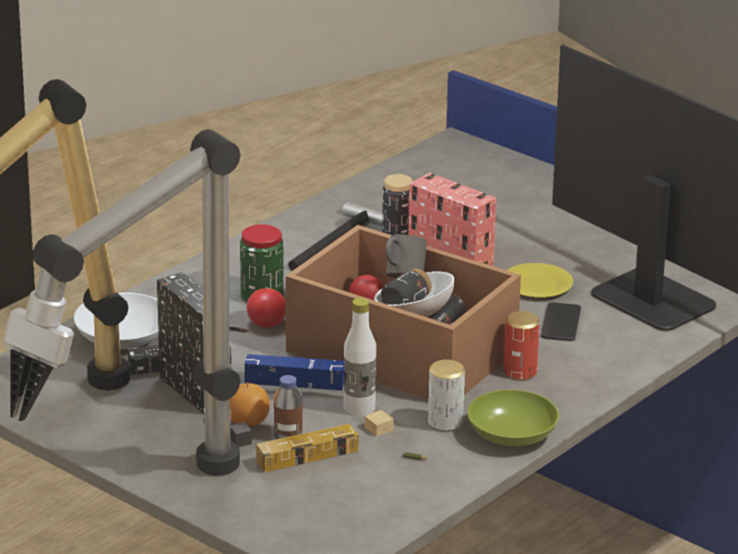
The block near (241, 434) and the jar near (261, 259) sit about 0.5 metres from each other.
